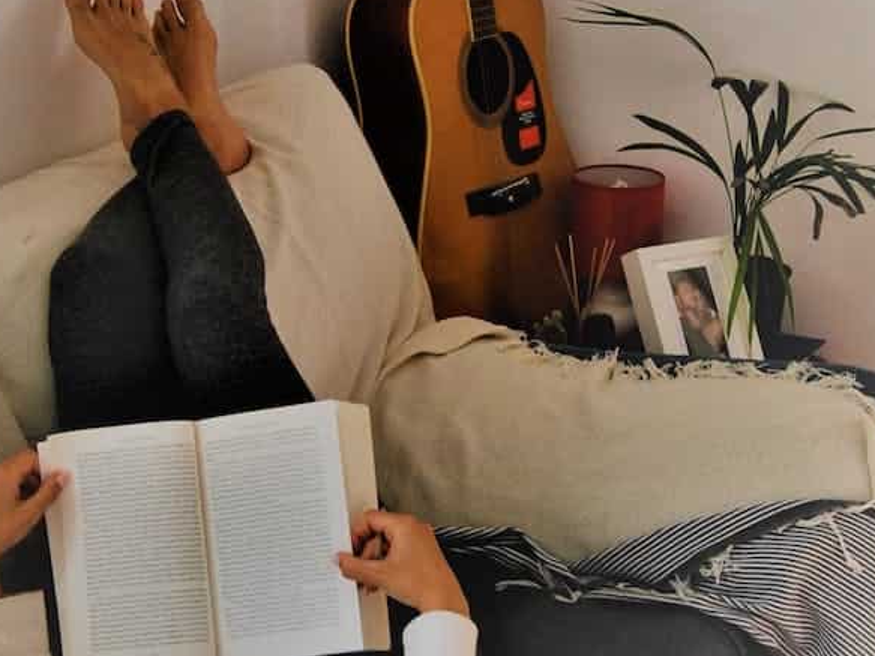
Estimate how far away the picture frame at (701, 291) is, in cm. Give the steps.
Edge pixels: (623, 256), (762, 356)
True size ≈ 20.7 cm
Size in pixels = √((762 − 623)² + (356 − 256)²) = 171 px
Focal length ≈ 2000 px
Depth = focal length × true size / size in pixels = 2000 × 20.7 / 171 = 242.1 cm
